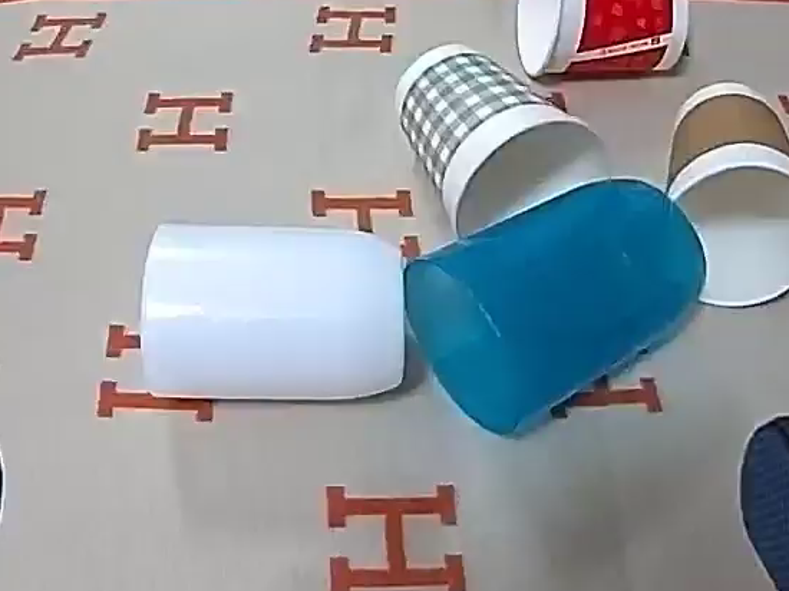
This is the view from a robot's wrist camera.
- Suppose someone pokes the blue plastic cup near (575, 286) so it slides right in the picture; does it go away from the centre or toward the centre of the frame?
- Away from the centre
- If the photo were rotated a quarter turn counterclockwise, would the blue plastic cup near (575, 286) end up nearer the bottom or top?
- Top
